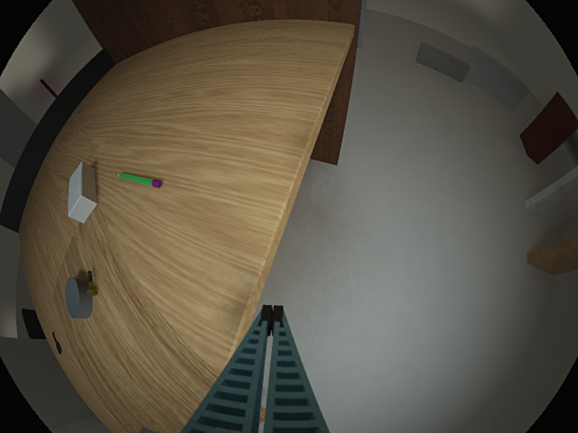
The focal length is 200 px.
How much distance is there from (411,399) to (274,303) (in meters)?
0.783

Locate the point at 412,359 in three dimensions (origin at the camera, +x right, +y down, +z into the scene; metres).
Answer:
(0.507, 0.588, 0.559)

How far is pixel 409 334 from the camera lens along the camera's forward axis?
23.68 inches

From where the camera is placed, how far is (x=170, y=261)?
0.148 m

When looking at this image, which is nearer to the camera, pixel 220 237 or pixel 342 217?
pixel 220 237

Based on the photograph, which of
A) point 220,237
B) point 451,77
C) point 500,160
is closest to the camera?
point 220,237

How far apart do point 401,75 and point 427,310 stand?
1.605 meters

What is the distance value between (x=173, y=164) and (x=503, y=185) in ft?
5.344

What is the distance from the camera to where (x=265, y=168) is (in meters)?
0.167

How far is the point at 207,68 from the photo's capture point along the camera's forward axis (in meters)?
0.252

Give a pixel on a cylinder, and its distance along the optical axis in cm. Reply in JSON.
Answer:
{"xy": [81, 297], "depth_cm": 12.4}

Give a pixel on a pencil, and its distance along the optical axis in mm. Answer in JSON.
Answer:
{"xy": [140, 179], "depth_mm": 173}

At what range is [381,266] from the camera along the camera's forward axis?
710mm

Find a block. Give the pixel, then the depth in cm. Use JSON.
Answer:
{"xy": [82, 193], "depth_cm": 15.6}

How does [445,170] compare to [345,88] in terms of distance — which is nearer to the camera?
[345,88]

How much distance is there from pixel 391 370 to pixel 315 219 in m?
0.720

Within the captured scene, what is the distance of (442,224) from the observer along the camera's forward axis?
2.401 feet

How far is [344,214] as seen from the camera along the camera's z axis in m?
0.795

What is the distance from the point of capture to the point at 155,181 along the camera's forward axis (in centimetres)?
16.8

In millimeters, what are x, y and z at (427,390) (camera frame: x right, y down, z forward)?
(615, 771, 485)
